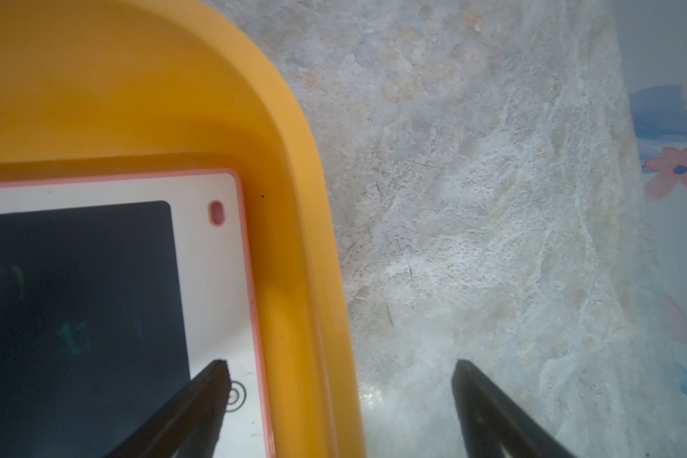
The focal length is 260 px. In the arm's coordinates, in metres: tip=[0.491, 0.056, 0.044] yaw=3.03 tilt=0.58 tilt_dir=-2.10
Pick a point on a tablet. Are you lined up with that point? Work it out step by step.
Tablet: at (122, 298)
Going straight down, the gripper lands at: (347, 375)
Gap right in the image ≈ -0.086 m
Gap up in the image ≈ 0.024 m
Image right, in the arm's axes = (cos(yaw), sin(yaw)) = (cos(3.03), sin(3.03)) = (-0.994, 0.111)
Image up, in the arm's axes = (-sin(yaw), cos(yaw)) = (-0.111, -0.994)
Move = gap right × image right + gap up × image up = -0.086 × (-0.994, 0.111) + 0.024 × (-0.111, -0.994) = (0.083, -0.033) m
Goal = tip + move = (0.491, 0.056) + (0.083, -0.033) = (0.574, 0.023) m
Length of the move = √(0.083² + (-0.033)²) = 0.089 m
Lined up (within 0.02 m)? 0.089 ≥ 0.02, so no
